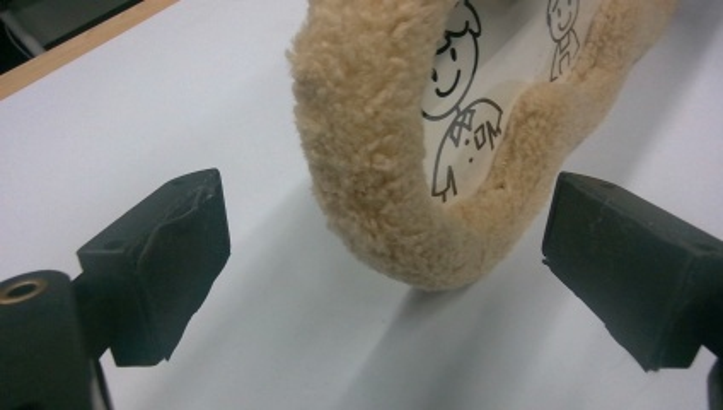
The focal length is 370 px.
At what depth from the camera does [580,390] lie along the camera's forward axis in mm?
124

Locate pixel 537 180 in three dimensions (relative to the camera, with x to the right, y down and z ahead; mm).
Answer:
(74, -10, 153)

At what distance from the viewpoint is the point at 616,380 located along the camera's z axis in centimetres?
12.5

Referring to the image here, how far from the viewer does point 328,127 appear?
96 mm

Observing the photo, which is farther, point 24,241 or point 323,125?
point 24,241

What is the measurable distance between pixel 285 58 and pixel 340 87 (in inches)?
8.25

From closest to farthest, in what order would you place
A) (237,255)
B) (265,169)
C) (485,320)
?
(485,320) → (237,255) → (265,169)

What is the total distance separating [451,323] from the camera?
0.470ft

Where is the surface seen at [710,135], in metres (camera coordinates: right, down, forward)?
(0.175, -0.034, 0.183)

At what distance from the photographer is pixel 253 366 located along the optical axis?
14.3cm

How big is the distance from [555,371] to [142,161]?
0.239 m

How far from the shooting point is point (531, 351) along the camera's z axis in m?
0.134

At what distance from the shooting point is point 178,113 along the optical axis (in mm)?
250

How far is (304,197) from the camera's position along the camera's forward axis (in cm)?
19.1

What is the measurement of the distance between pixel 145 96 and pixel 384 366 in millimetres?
255

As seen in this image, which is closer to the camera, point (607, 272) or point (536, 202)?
point (607, 272)

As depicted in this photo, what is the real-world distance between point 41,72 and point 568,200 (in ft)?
1.348

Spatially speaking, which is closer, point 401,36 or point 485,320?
point 401,36

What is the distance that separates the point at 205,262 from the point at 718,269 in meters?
0.099

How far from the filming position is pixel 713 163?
17.3cm

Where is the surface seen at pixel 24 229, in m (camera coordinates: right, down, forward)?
(-0.184, 0.014, 0.201)

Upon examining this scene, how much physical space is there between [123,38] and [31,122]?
0.119 metres

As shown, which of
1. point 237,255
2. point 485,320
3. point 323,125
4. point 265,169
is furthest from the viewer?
point 265,169
